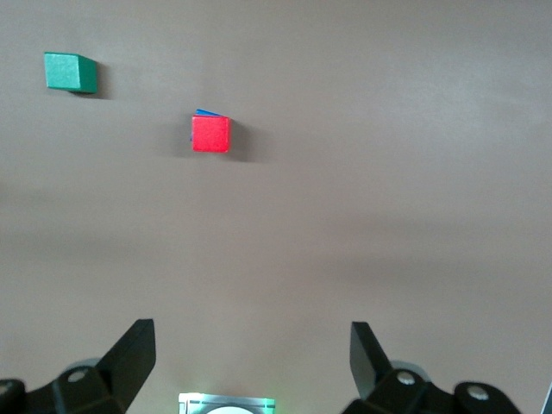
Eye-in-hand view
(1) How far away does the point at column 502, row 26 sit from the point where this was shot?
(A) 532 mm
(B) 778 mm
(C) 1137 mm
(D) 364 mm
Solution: A
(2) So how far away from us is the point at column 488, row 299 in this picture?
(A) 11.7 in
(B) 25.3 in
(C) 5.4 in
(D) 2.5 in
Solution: B
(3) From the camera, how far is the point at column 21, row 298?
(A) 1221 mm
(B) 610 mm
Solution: B
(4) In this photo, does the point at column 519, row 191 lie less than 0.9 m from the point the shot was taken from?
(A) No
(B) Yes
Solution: B
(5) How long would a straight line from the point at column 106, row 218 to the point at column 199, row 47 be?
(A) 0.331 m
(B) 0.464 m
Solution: A
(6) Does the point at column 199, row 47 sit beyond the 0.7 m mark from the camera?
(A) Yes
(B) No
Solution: B
